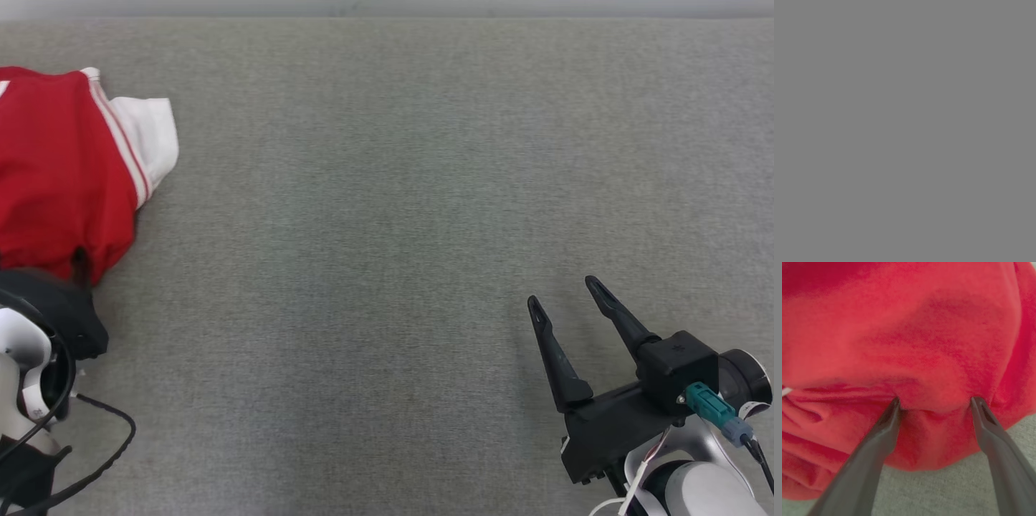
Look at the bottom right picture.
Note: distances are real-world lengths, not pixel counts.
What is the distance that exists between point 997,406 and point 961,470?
4.2cm

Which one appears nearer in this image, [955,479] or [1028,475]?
[1028,475]

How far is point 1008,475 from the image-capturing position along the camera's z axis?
2.24 inches

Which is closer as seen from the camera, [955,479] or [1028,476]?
[1028,476]

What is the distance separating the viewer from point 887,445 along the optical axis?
0.080 metres

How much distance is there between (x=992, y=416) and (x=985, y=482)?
3.9 centimetres

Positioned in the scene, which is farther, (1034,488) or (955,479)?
(955,479)

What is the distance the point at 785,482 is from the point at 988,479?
11.1 centimetres

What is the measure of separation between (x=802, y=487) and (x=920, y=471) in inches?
2.59

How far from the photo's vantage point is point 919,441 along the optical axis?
0.098m

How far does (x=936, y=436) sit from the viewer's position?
9.5 centimetres

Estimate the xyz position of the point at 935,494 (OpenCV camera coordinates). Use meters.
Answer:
(0.014, 0.057, 0.092)

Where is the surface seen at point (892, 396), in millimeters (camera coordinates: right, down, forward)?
(-9, 4, 100)

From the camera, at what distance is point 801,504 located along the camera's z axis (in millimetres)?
103

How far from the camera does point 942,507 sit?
9.0cm

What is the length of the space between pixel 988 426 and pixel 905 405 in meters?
0.046

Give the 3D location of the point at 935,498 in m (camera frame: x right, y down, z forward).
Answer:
(0.014, 0.059, 0.092)

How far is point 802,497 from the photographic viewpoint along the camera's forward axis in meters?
0.101

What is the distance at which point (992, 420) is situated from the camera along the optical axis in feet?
0.254

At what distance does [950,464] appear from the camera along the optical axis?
95mm
